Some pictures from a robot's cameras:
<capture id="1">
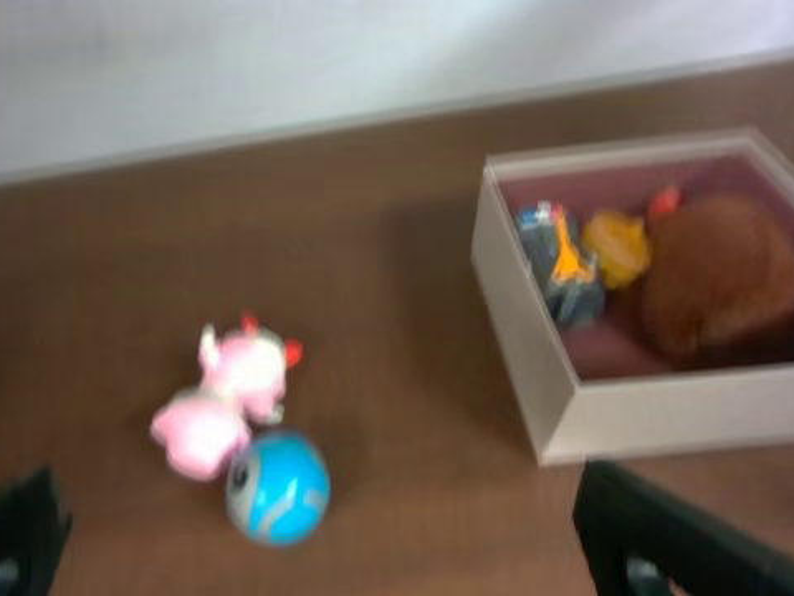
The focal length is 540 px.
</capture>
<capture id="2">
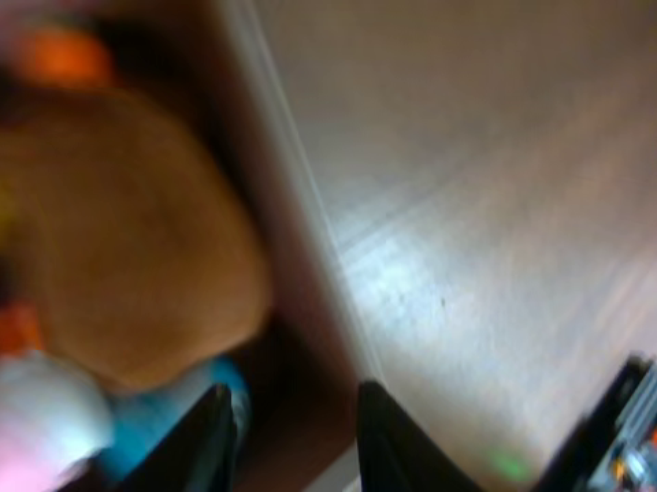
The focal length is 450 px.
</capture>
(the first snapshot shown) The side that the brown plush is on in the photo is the right.
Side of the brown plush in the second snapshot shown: left.
